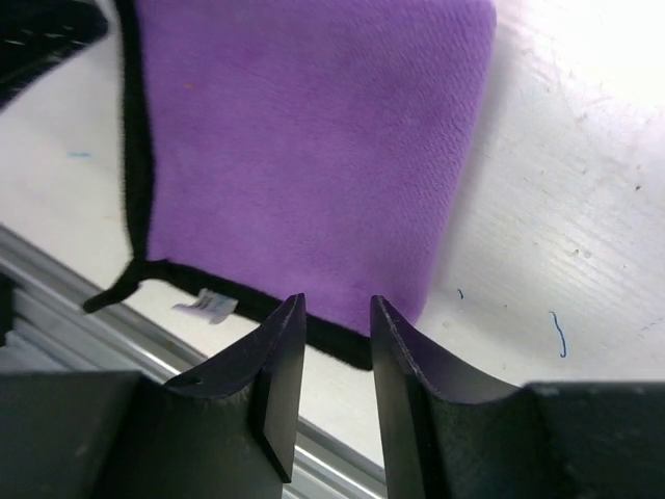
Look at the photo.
Q: What distance is the surface at <179, 166> from the camera at?
A: approx. 18 centimeters
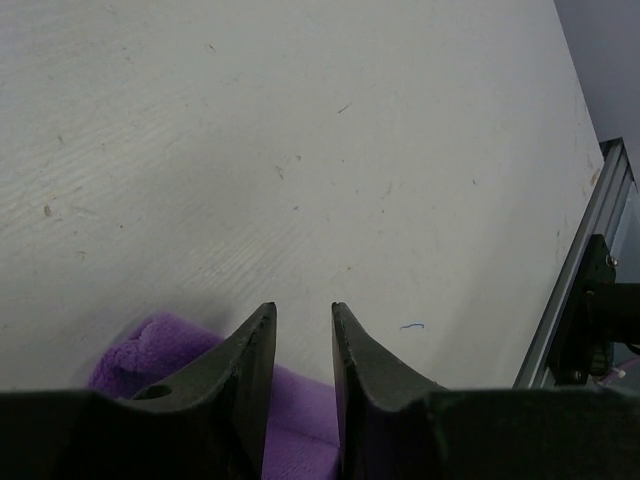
Q: What distance is the surface at <230, 200> from the camera at?
A: approx. 18 centimeters
